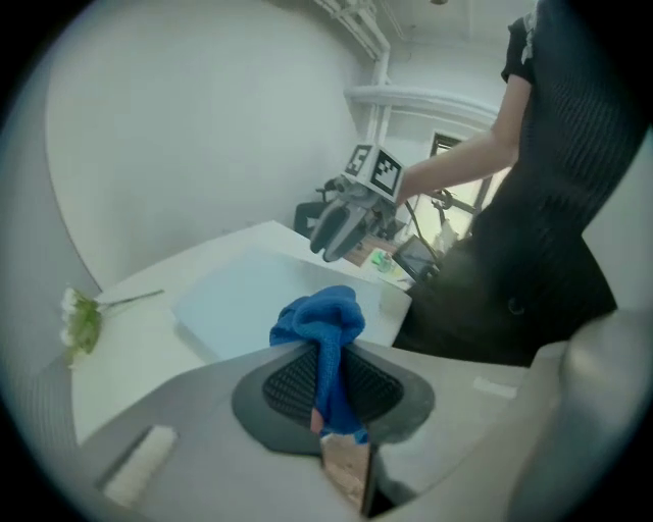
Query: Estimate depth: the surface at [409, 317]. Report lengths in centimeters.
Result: Its depth is about 31.3 cm.
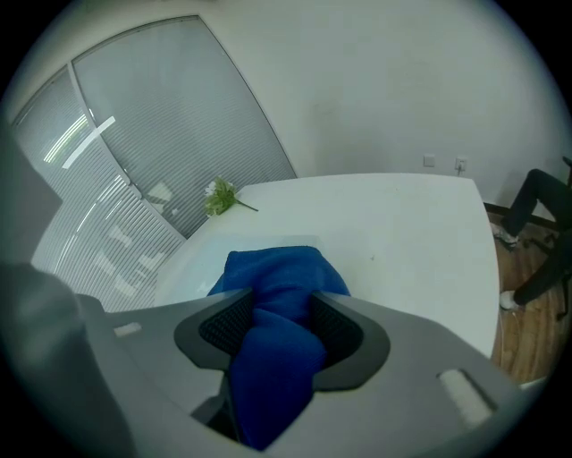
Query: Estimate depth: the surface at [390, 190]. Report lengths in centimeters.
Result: Its depth is about 20.2 cm.
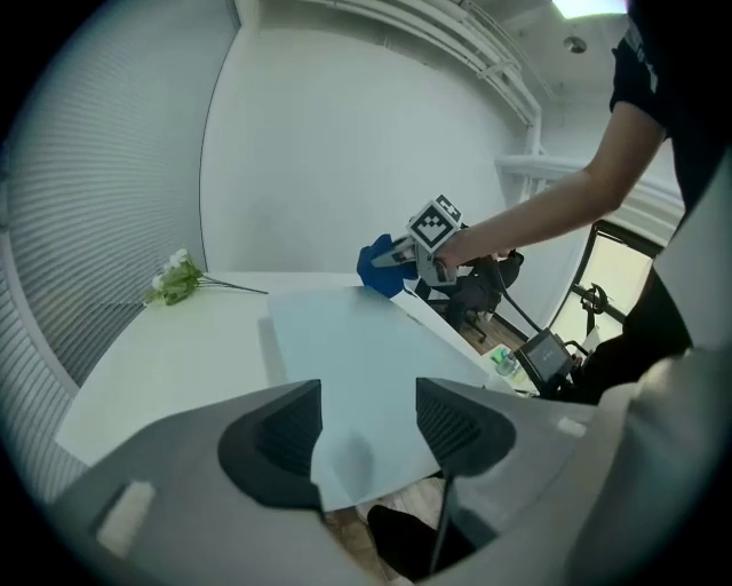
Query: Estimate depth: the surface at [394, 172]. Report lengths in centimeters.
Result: Its depth is about 130.3 cm.
